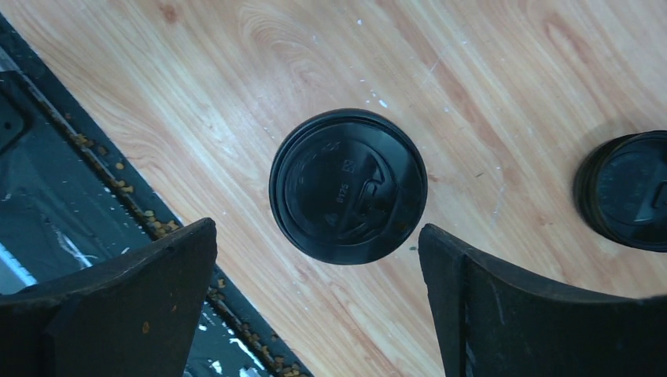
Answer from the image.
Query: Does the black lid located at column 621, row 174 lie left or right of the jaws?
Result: Right
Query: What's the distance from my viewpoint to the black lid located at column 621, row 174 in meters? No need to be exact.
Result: About 0.26m
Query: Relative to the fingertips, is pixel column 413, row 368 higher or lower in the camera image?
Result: Lower
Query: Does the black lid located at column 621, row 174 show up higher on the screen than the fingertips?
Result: Yes
